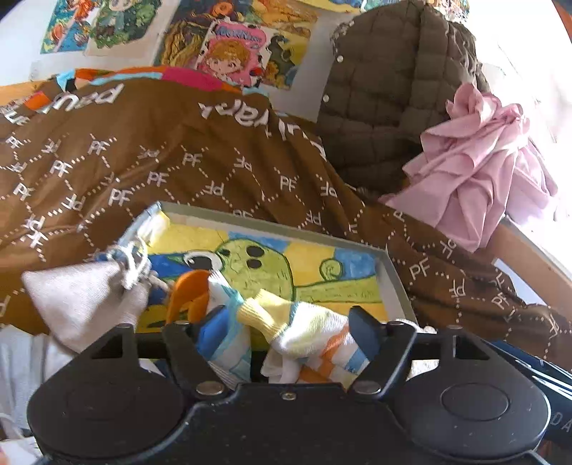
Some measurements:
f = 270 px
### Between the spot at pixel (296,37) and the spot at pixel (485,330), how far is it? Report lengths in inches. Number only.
42

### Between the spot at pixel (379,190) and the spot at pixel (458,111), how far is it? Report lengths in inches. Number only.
11

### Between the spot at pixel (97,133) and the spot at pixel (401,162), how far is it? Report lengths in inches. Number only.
25

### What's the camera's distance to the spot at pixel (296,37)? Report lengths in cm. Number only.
78

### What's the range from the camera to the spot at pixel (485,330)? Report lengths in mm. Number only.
261

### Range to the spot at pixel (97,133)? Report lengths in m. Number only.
0.35

